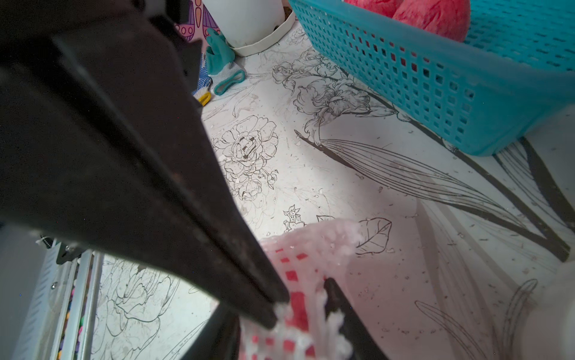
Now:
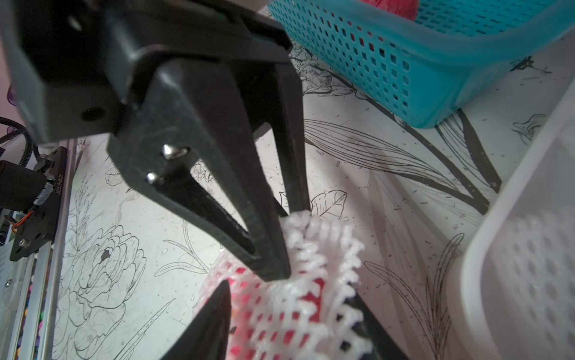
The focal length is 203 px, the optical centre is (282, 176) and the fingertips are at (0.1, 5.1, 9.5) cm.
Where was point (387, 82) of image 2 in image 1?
[439, 108]
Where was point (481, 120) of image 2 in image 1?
[549, 149]
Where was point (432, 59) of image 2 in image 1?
[505, 91]
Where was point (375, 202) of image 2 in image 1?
[425, 234]
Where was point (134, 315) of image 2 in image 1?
[168, 331]
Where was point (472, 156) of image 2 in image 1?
[541, 190]
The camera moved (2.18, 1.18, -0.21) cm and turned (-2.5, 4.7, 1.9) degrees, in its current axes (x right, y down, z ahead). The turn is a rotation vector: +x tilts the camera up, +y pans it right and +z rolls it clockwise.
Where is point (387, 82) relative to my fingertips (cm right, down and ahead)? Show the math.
Match in image 1: (439, 108)
Lens distortion: small
Without the rotation = (439, 108) rotated by (2.5, -4.7, -1.9) degrees = (414, 97)
Shift in x = 414 - 387 = 27 px
Pixels from centre = 414 - 282 = 132 px
Depth = (focal length * move right - pixels from centre * move ahead) / shift = (203 * 2.18 - 132 * (-0.21)) / 27 = (442.54 - (-27.72)) / 27 = 470.26 / 27 = 17.4 cm
Right of the camera ≈ 9.0 cm
Down from the camera ≈ -7.5 cm
From the fingertips = (right, down, depth) - fingertips = (9.0, -7.5, 17.4) - (0.1, 5.1, 9.5) = (8.9, -12.6, 7.9) cm
If I closed now, would that point be between the fingertips? no
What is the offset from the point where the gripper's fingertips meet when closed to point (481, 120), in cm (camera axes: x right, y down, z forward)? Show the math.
Match in image 1: (549, 149)
Lens distortion: small
Without the rotation = (549, 149) rotated by (2.5, -4.7, -1.9) degrees = (508, 135)
Shift in x = 508 - 481 = 27 px
Pixels from centre = 508 - 282 = 226 px
Depth = (focal length * move right - pixels from centre * move ahead) / shift = (203 * 2.18 - 226 * (-0.21)) / 27 = (442.54 - (-47.46)) / 27 = 490 / 27 = 18.1 cm
Right of the camera ≈ 17.8 cm
Down from the camera ≈ -4.7 cm
From the fingertips = (right, down, depth) - fingertips = (17.8, -4.7, 18.1) - (0.1, 5.1, 9.5) = (17.7, -9.8, 8.6) cm
If I closed now, would that point be between the fingertips? no
